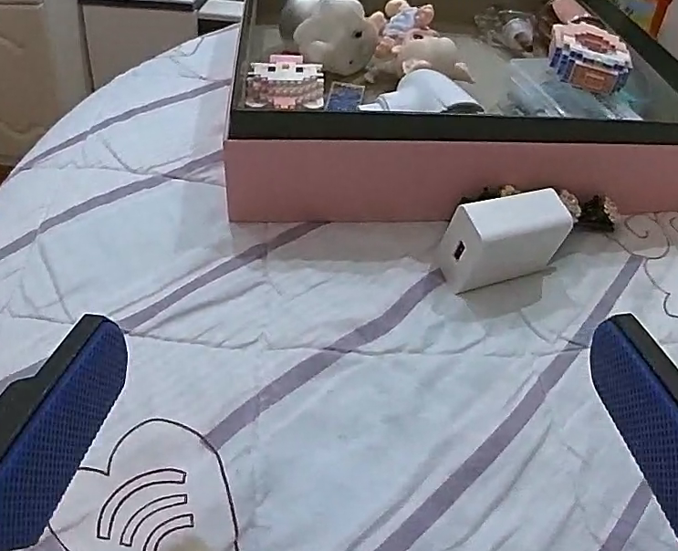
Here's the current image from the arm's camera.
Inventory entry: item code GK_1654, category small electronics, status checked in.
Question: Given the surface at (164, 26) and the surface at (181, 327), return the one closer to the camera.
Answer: The surface at (181, 327).

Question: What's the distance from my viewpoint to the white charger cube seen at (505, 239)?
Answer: ~21.8 centimeters.

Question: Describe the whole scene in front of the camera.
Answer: A white block-shaped charger with a USB port rests on a pale quilted cloth with purple stripes and cloud-like outlines. Behind it is a pink box with a dark rim, holding small figures, brick-like toys and other odds and ends. Two blue textured gripper fingers reach in from the left and right edges.

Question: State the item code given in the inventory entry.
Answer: The item code is GK_1654.

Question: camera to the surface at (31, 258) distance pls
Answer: ~22.4 centimeters.

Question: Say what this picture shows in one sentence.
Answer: A gripper with blue fingers faces a white charger on a striped cloth, in front of a pink box of small toys and trinkets.

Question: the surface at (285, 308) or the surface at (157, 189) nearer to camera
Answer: The surface at (285, 308).

